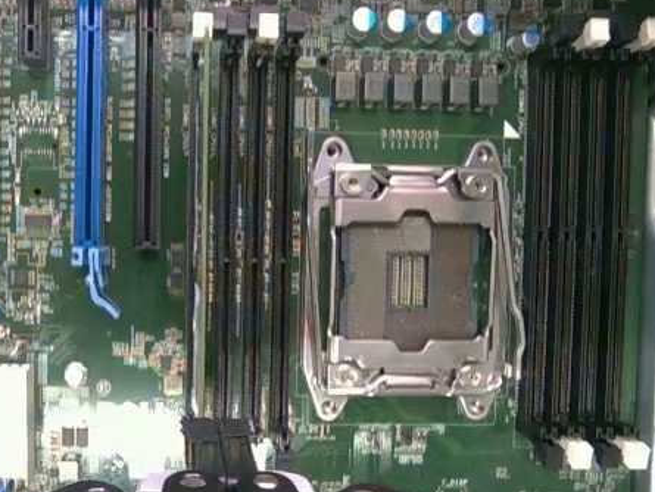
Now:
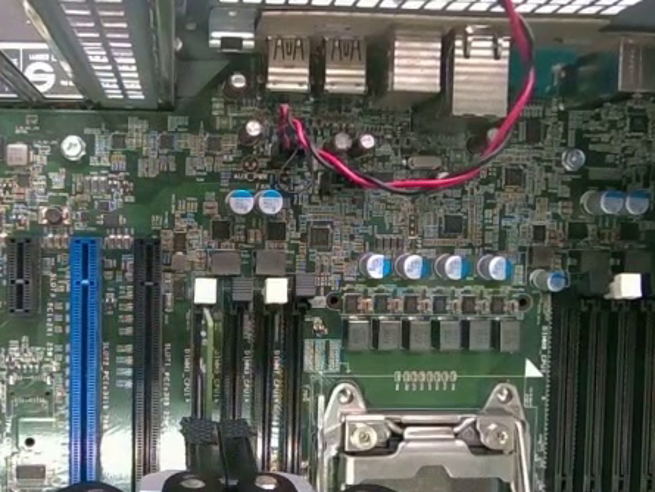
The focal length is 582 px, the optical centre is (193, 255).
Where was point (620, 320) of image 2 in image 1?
[592, 76]
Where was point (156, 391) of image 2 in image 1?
[157, 143]
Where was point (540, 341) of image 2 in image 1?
[518, 104]
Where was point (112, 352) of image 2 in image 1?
[116, 107]
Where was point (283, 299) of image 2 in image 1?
[275, 34]
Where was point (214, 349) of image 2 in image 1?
[211, 103]
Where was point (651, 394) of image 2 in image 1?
[621, 152]
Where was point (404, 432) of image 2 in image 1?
[389, 180]
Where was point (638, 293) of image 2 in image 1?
[606, 38]
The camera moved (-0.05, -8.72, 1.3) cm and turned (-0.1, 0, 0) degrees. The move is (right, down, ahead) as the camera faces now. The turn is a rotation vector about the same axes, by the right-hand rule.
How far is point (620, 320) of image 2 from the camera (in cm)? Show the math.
Match in image 1: (592, 76)
Lens distortion: too large to triangulate
Depth ≈ 19.9 cm
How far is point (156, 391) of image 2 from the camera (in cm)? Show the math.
Match in image 1: (157, 143)
Lens distortion: small
Without the rotation = (157, 143) rotated by (0.1, 0, 0) degrees = (157, 142)
Parallax in y = 142 − 391 = -249 px
Pixels from centre = 142 − 255 = -113 px
Depth = (focal length × move down − pixels from centre × move ahead) / parallax = (582 × (-8.72) − (-113) × 1.3) / (-249) = (-5075.04 − (-146.9)) / (-249) = -4928.14 / (-249) = 19.8 cm
